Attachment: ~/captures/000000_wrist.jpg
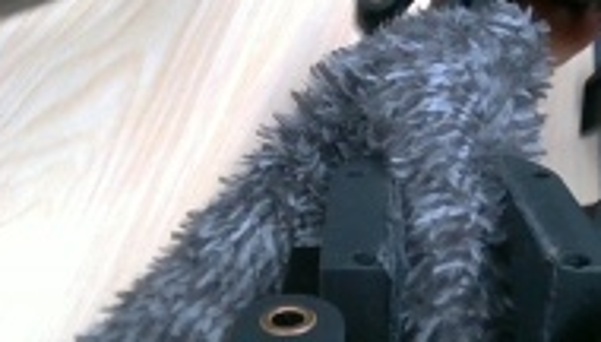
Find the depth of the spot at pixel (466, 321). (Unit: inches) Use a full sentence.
From where the picture was taken, the spot at pixel (466, 321) is about 3.4 inches away.
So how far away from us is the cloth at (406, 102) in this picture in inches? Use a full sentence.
The distance from the camera to the cloth at (406, 102) is 4.4 inches.
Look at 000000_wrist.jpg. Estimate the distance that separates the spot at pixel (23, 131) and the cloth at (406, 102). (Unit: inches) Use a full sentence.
Taking depth into account, the spot at pixel (23, 131) and the cloth at (406, 102) are 9.0 inches apart.
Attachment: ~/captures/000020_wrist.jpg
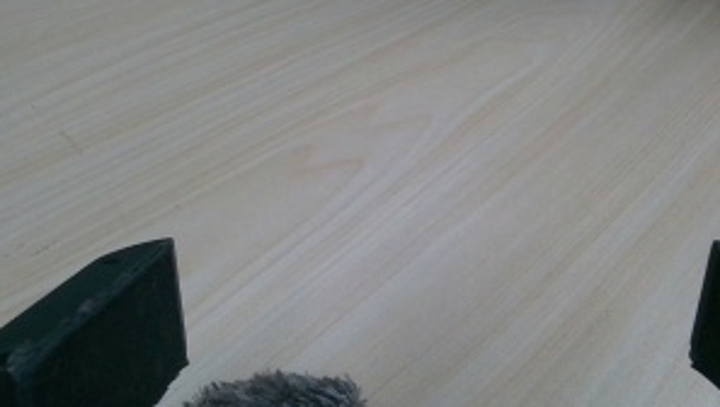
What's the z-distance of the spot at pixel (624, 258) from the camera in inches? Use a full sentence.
The spot at pixel (624, 258) is at a depth of 7.1 inches.
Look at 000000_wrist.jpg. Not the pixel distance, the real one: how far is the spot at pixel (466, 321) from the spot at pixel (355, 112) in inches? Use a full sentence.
The spot at pixel (466, 321) and the spot at pixel (355, 112) are 1.8 inches apart.
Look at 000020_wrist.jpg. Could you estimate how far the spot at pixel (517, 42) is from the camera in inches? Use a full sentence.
The range from the camera to the spot at pixel (517, 42) is 10.9 inches.
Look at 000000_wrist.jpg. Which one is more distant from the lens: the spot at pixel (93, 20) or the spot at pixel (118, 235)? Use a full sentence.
Between the spot at pixel (93, 20) and the spot at pixel (118, 235), the more distant from the lens is the spot at pixel (93, 20).
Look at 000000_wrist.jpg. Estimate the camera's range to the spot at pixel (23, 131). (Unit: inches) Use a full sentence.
The spot at pixel (23, 131) lies at roughly 11.8 inches from the camera.
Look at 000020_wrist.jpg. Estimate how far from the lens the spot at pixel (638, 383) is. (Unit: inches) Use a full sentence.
The spot at pixel (638, 383) appears at a camera distance of 5.9 inches.
